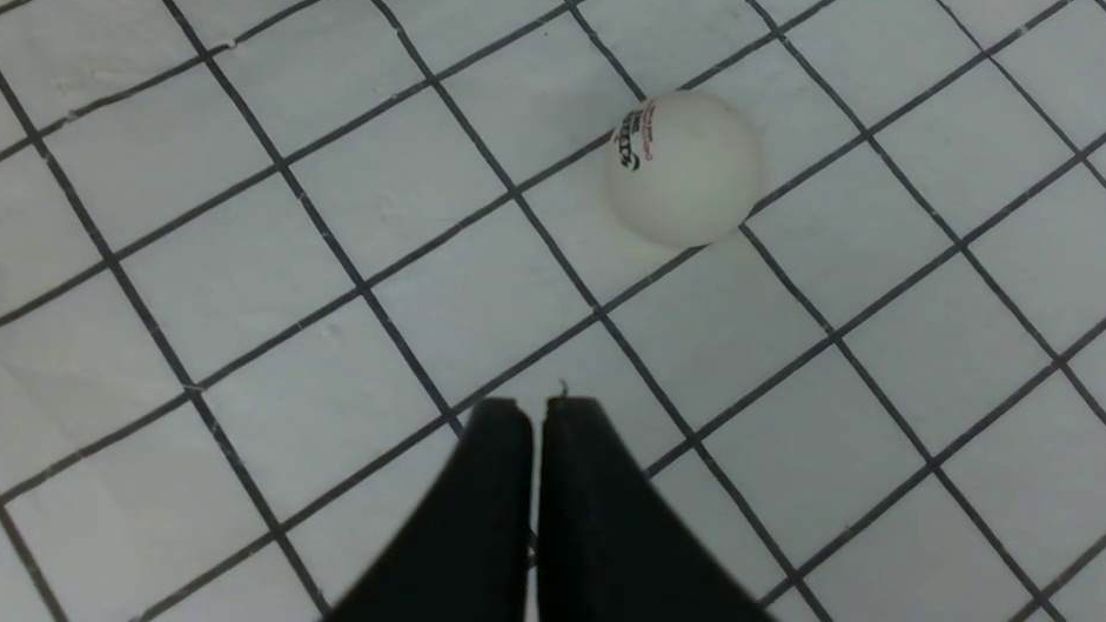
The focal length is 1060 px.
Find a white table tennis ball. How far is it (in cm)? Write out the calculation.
Position in the image: (685, 144)
Edges: (605, 175), (760, 163)
Size in pixels = √((760 - 605)² + (175 - 163)²) = 155 px
True size ≈ 3.8 cm
Depth = focal length · true size / size in pixels = 1060 · 3.8 / 155 = 26.0 cm
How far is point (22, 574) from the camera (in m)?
0.239
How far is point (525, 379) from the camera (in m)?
0.269
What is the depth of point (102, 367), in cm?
25.7
